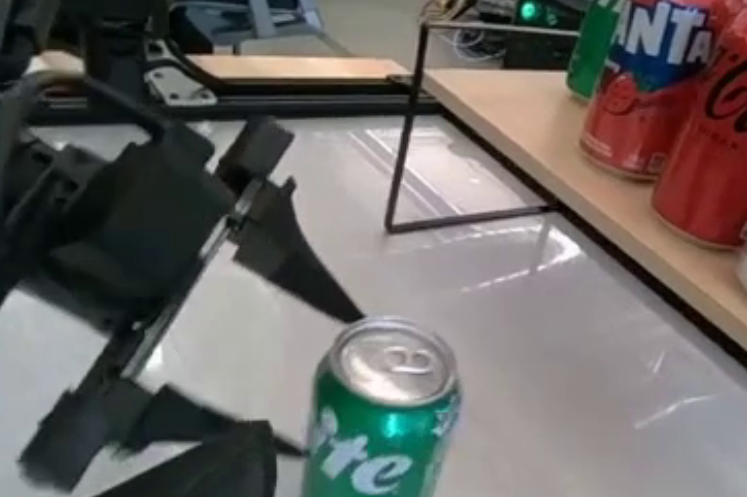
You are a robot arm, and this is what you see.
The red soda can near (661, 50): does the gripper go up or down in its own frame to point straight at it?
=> Move the gripper up.
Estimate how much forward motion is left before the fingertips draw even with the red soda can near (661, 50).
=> That'd be 0.318 m.
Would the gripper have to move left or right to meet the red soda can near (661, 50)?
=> My answer: right.
